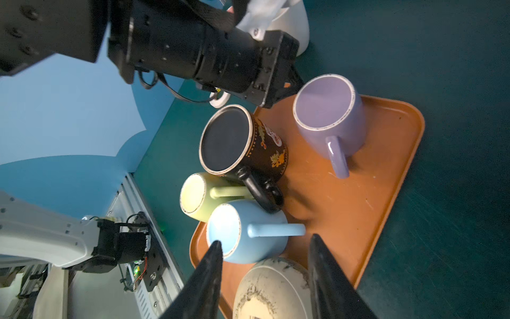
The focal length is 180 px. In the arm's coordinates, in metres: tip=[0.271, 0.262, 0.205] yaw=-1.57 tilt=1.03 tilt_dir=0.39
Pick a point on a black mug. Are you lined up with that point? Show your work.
Black mug: pixel (243, 153)
Going straight down, the gripper lands at: (333, 246)
Offset right in the image ≈ -0.069 m
Offset up in the image ≈ 0.100 m
Image right, in the arm's axes = (cos(yaw), sin(yaw)) = (cos(-1.57), sin(-1.57)) = (0.001, -1.000)
Image up, in the arm's axes = (-sin(yaw), cos(yaw)) = (1.000, 0.001)
Move = offset right · image right + offset up · image up = -0.069 · (0.001, -1.000) + 0.100 · (1.000, 0.001) = (0.100, 0.069) m
Target = tip + move = (0.271, 0.262) + (0.100, 0.069) = (0.371, 0.331) m
Length of the move = √(0.100² + 0.069²) = 0.121 m
Lined up (within 0.02 m)? 0.121 ≥ 0.02, so no
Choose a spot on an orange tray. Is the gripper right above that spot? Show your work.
Orange tray: pixel (342, 209)
Going straight down, the gripper lands at: (333, 246)
Offset right in the image ≈ 0.021 m
Offset up in the image ≈ 0.042 m
Image right, in the arm's axes = (cos(yaw), sin(yaw)) = (cos(-1.57), sin(-1.57)) = (0.001, -1.000)
Image up, in the arm's axes = (-sin(yaw), cos(yaw)) = (1.000, 0.001)
Move = offset right · image right + offset up · image up = 0.021 · (0.001, -1.000) + 0.042 · (1.000, 0.001) = (0.042, -0.021) m
Target = tip + move = (0.271, 0.262) + (0.042, -0.021) = (0.313, 0.241) m
Length of the move = √(0.042² + (-0.021)²) = 0.047 m
Lined up (within 0.02 m)? 0.047 ≥ 0.02, so no
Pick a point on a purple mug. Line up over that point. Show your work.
Purple mug: pixel (328, 104)
Going straight down, the gripper lands at: (333, 246)
Offset right in the image ≈ 0.038 m, after correcting for the viewing angle (in raw pixels, the point is left of the landing spot)
Offset up in the image ≈ 0.141 m
Image right, in the arm's axes = (cos(yaw), sin(yaw)) = (cos(-1.57), sin(-1.57)) = (0.001, -1.000)
Image up, in the arm's axes = (-sin(yaw), cos(yaw)) = (1.000, 0.001)
Move = offset right · image right + offset up · image up = 0.038 · (0.001, -1.000) + 0.141 · (1.000, 0.001) = (0.141, -0.038) m
Target = tip + move = (0.271, 0.262) + (0.141, -0.038) = (0.412, 0.224) m
Length of the move = √(0.141² + (-0.038)²) = 0.146 m
Lined up to begin with (within 0.02 m)? 0.146 ≥ 0.02, so no
